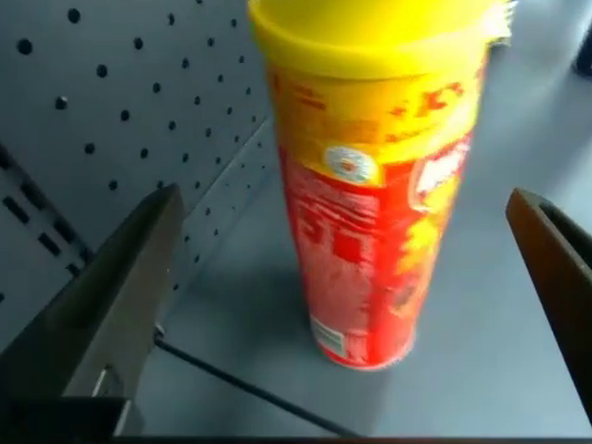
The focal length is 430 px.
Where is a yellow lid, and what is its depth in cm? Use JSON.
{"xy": [351, 30], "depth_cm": 10.6}
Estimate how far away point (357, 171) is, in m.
0.133
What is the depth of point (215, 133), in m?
0.297
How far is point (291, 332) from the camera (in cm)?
27.7
